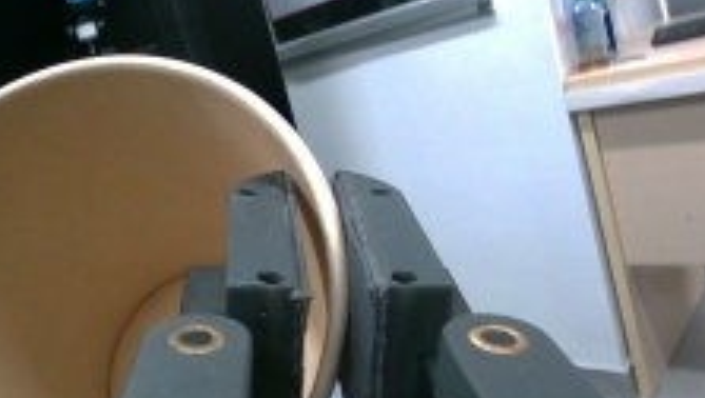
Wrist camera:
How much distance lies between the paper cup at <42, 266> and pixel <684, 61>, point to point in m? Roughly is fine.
1.4
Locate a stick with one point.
stick not found
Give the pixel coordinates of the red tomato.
not visible
